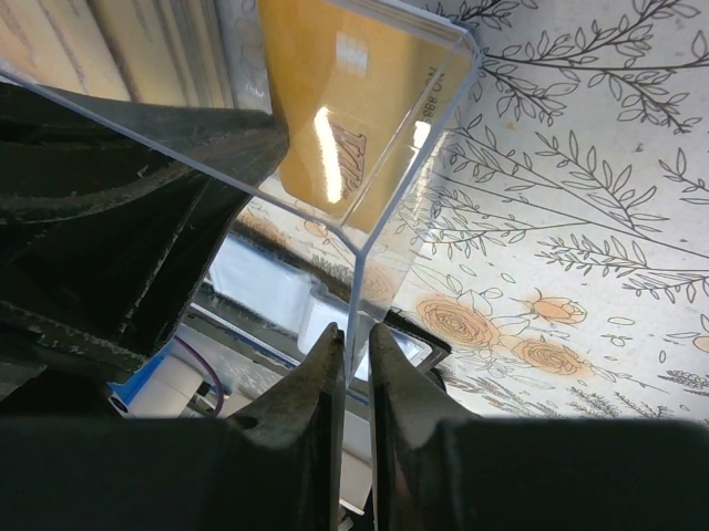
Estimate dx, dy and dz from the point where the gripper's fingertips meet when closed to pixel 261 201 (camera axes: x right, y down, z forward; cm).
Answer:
(-4.3, -4.9, 7.0)

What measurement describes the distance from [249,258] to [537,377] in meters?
0.16

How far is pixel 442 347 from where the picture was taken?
0.811 feet

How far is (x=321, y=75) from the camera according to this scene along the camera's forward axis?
0.435ft

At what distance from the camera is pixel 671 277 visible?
134 millimetres

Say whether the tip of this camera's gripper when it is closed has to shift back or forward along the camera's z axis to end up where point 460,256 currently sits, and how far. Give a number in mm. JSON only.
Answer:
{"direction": "forward", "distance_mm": 28}

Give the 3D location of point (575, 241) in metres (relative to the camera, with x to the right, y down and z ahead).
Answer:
(0.066, -0.007, 0.141)

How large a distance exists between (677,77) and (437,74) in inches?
1.97

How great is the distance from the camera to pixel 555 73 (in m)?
0.10

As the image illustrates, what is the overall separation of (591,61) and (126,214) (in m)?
0.11

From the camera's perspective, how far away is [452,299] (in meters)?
0.20

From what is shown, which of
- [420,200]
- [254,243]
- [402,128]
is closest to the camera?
[402,128]

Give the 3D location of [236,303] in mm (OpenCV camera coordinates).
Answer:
(-86, 28, 352)

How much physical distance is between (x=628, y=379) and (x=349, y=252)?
0.413 feet

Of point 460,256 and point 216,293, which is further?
point 216,293

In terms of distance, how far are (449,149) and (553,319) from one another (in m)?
0.08

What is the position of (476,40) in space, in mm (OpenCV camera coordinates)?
(27, -51, 107)

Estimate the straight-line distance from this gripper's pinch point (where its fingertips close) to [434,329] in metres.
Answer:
0.09

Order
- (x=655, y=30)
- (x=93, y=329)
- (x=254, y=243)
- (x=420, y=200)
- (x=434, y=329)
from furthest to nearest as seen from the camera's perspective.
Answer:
(x=254, y=243) → (x=434, y=329) → (x=420, y=200) → (x=93, y=329) → (x=655, y=30)

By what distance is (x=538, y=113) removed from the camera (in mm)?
114

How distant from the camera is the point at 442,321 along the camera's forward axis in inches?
8.87

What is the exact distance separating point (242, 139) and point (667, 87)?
102 millimetres

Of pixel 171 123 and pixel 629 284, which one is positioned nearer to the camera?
pixel 171 123

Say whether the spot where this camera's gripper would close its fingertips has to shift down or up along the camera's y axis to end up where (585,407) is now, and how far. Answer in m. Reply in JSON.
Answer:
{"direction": "down", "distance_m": 0.047}

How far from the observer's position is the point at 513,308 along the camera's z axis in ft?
0.61

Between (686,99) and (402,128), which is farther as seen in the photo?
(402,128)

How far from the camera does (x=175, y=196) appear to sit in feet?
0.40
